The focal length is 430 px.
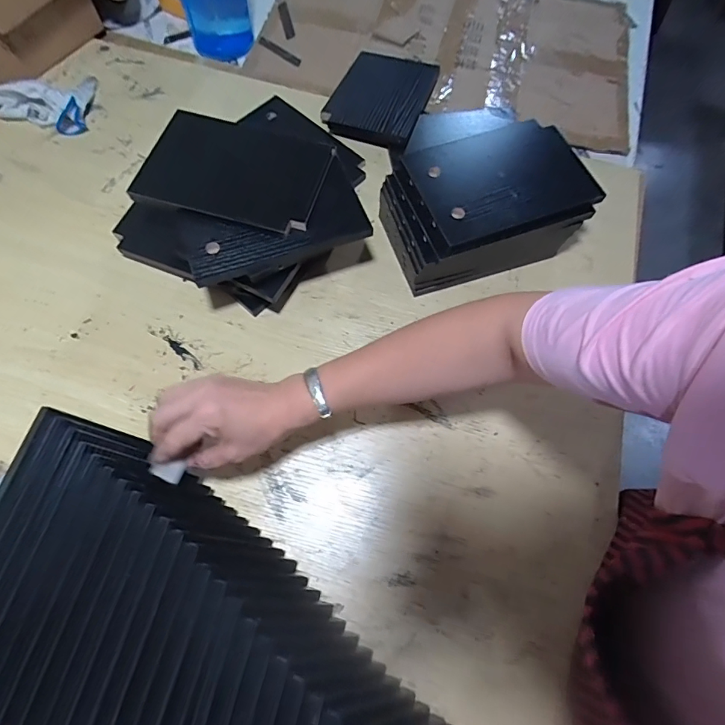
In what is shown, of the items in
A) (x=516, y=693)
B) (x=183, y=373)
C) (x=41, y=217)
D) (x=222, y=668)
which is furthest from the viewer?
(x=41, y=217)

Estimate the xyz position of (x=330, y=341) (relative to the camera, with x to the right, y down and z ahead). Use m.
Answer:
(-0.040, -0.026, 0.535)

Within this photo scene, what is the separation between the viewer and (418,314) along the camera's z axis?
1.816ft

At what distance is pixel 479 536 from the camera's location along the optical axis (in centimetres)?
45.7

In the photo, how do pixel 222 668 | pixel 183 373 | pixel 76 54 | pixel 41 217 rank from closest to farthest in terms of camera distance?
pixel 222 668, pixel 183 373, pixel 41 217, pixel 76 54

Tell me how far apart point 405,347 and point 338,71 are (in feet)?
2.092

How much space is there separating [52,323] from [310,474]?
36.1 centimetres

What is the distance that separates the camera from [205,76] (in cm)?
67.8

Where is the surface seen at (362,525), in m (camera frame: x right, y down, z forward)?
(0.000, 0.172, 0.457)

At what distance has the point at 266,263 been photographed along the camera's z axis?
19.05 inches

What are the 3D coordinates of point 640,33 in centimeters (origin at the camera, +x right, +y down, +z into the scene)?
(48.1, -56.9, 74.9)

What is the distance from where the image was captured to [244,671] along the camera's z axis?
31.0cm

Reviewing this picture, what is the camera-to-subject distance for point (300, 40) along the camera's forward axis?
0.722 meters

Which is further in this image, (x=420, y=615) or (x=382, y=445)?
(x=382, y=445)

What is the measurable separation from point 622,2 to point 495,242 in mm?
608

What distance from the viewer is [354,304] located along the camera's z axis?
553 millimetres

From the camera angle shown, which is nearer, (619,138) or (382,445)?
(382,445)

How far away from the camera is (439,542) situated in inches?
17.78

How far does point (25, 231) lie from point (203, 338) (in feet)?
0.914

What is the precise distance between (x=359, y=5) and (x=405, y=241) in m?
0.529

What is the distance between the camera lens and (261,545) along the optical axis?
397 millimetres

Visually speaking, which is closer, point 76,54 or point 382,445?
point 382,445

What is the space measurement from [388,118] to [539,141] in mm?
217
